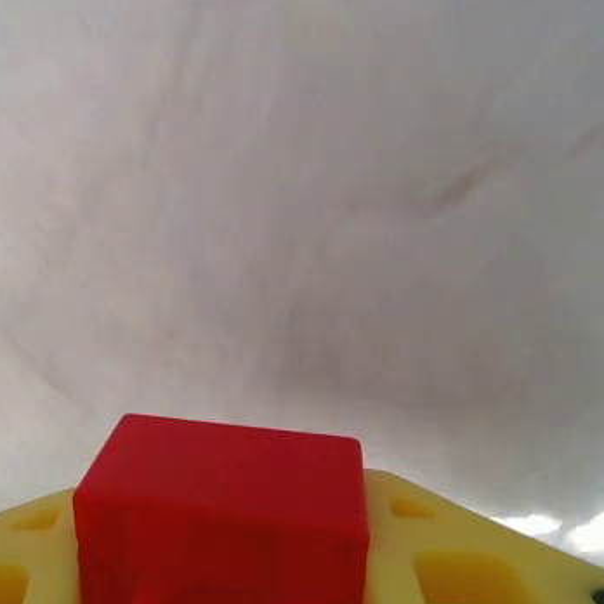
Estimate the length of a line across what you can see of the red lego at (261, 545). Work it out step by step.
Physical size ~ 3.0 cm
Opposite edges: (78, 545), (367, 545)
Size in the image = 367 - 78 = 289 px
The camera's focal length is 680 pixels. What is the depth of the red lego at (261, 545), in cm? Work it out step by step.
Distance = focal length * physical size / size in the image = 680 * 3.0 / 289 = 7.1 cm
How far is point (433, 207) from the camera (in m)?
0.12
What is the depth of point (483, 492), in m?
0.12
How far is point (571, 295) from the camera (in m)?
0.11
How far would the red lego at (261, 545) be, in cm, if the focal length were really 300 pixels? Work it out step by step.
Distance = focal length * physical size / size in the image = 300 * 3.0 / 289 = 3.1 cm
